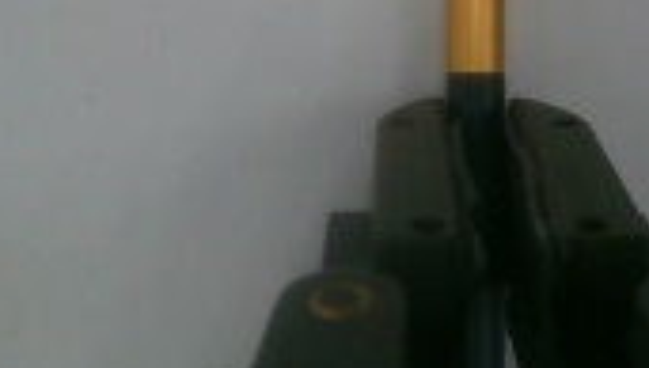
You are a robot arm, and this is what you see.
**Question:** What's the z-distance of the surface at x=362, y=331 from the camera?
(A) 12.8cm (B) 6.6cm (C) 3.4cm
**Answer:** B

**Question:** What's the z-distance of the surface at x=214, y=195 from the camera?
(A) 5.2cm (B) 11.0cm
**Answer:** B

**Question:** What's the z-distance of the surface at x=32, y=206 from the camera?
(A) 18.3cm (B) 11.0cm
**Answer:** B

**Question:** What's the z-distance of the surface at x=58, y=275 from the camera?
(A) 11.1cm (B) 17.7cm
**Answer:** A

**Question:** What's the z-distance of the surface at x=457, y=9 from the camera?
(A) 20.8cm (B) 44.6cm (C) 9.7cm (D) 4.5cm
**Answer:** C

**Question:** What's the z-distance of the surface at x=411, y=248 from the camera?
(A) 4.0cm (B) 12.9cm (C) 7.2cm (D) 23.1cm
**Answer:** C

